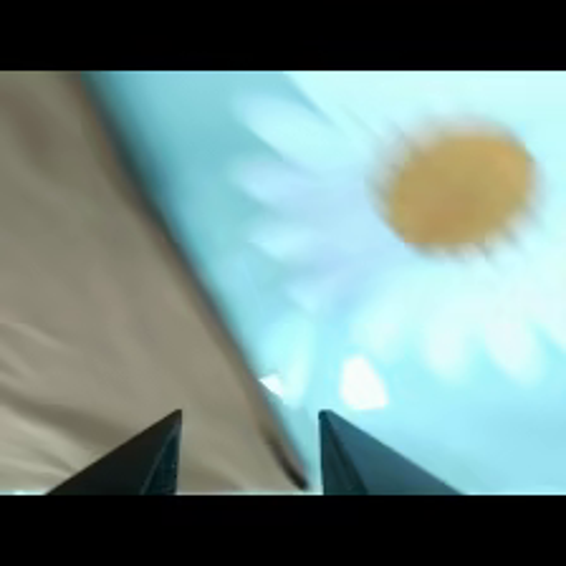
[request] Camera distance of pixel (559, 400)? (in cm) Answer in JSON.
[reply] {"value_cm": 19.4}
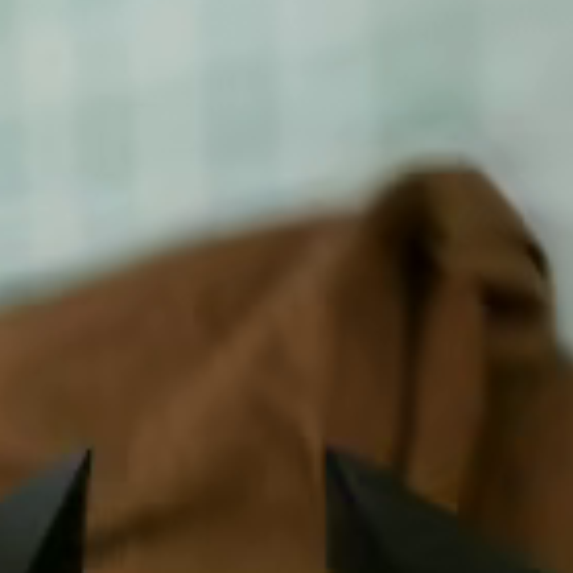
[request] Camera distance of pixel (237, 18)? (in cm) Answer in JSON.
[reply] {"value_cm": 34.7}
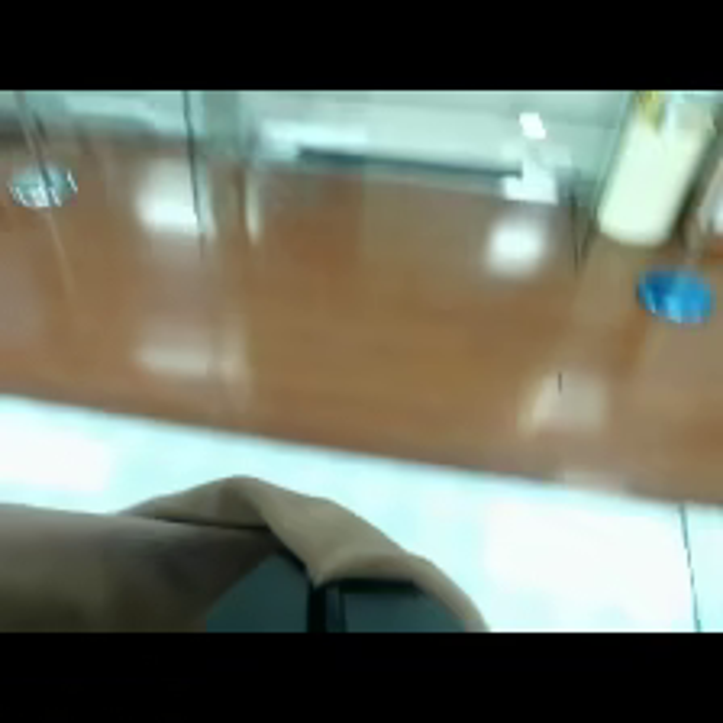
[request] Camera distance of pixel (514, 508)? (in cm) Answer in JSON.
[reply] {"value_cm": 86.6}
